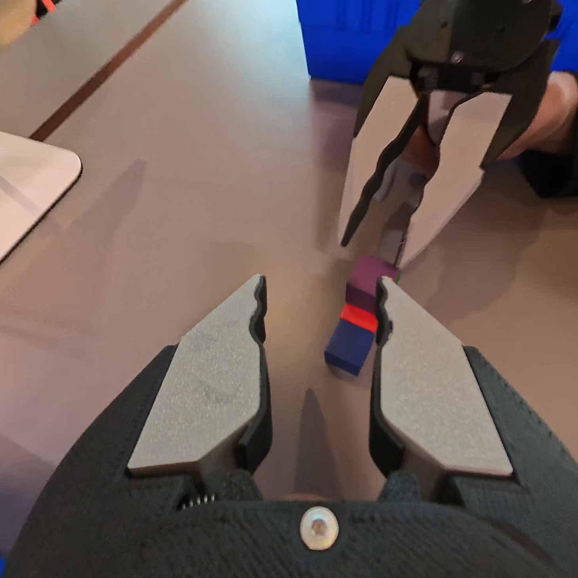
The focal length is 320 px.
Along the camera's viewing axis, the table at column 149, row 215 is 30.4 cm out.
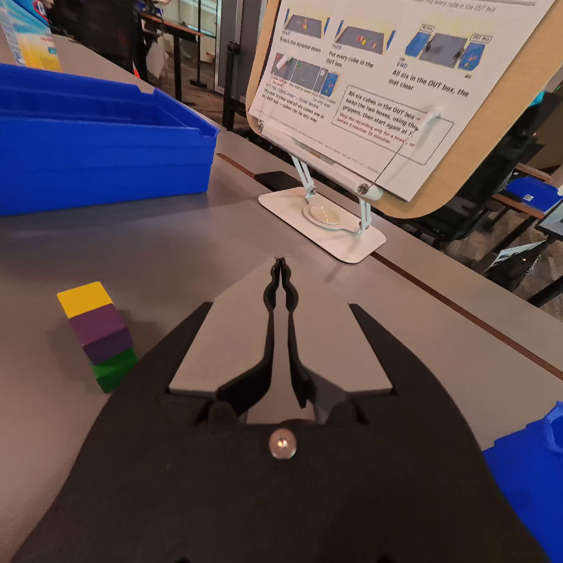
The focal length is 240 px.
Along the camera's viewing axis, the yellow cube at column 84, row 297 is 16.6 cm out.
